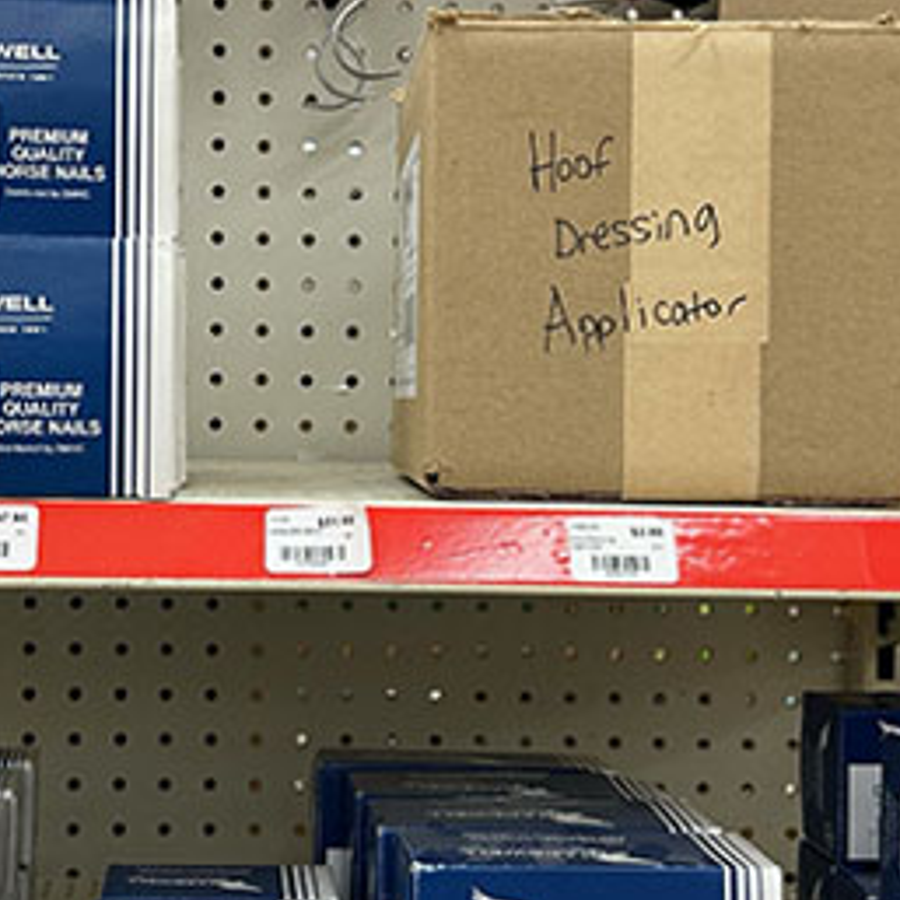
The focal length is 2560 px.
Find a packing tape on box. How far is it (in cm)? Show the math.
Position in the image: (716, 274)
Endpoints: (688, 495), (716, 26)
Size in pixels = √((716 − 688)² + (495 − 26)²) = 470 px
Actual size ≈ 20.2 cm
Depth = focal length × actual size ÷ size in pixels = 2560 × 20.2 ÷ 470 = 110.0 cm
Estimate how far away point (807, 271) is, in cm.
109.4
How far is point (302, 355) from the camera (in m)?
1.385
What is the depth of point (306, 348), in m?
1.385
